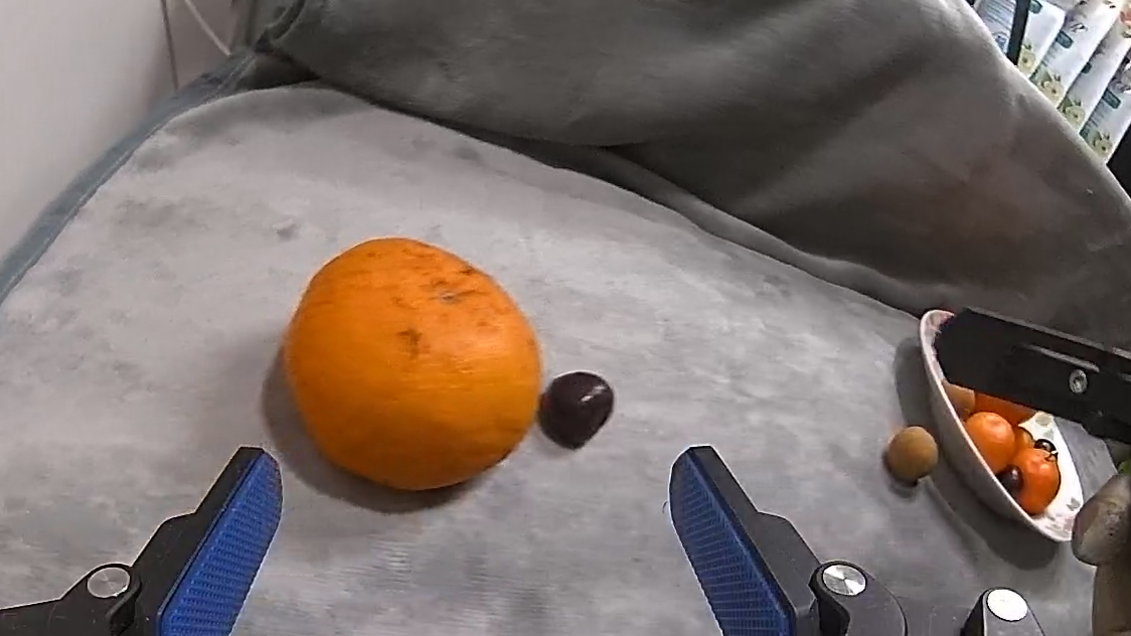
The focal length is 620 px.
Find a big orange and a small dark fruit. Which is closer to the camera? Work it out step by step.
Big orange: pixel (412, 364), depth ≈ 14.5 cm
Small dark fruit: pixel (575, 408), depth ≈ 19.8 cm
Compare the depths: 14.5 < 19.8
Closer: big orange
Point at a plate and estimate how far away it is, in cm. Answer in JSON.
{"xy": [981, 478], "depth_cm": 22.5}
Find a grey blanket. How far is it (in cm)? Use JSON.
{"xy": [386, 628], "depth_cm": 13.7}
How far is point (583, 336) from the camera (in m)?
0.242
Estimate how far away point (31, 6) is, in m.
0.147
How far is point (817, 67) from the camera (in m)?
0.278
